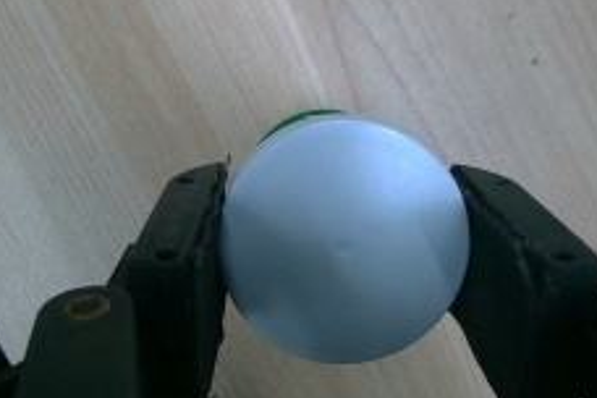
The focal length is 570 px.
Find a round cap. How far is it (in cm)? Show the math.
Pixel: (341, 239)
Opposite edges: (223, 238), (470, 238)
Span in the image = 470 − 223 = 247 px
Real span ≈ 3.7 cm
Distance from the camera = focal length × real span ÷ span in the image = 570 × 3.7 ÷ 247 = 8.5 cm
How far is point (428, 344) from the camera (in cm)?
16.7
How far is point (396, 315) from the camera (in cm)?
8.1
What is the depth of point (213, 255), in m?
0.083
